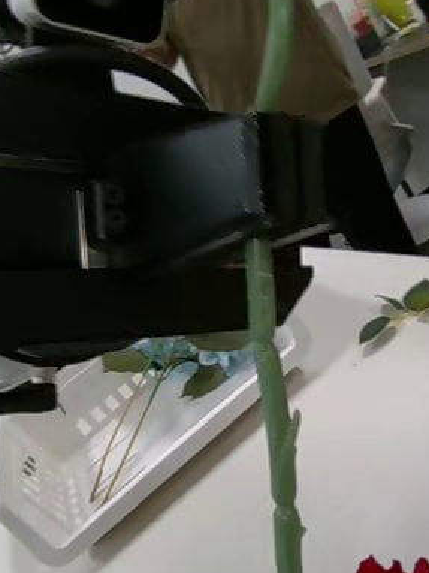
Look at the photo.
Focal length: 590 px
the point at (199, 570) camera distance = 48.5 centimetres.
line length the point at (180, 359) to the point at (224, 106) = 91.0 centimetres.
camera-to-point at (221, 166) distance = 11.3 centimetres.
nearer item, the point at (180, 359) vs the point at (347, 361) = The point at (347, 361).
